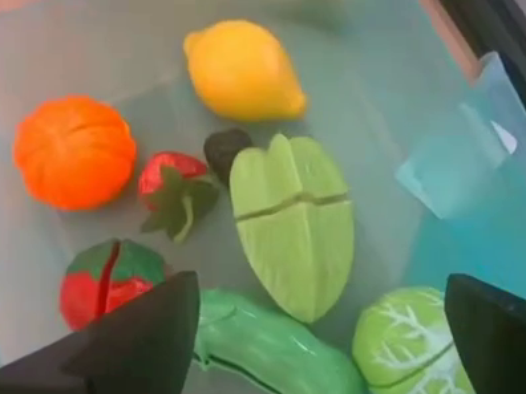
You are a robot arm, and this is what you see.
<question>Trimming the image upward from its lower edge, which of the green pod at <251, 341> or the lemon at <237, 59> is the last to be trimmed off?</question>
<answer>the lemon</answer>
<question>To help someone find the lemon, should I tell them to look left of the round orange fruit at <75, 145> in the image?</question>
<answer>no</answer>
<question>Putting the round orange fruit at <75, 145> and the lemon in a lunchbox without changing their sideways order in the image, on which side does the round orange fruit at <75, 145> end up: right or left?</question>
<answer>left</answer>
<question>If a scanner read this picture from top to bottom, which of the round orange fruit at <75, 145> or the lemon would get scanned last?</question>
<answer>the round orange fruit</answer>
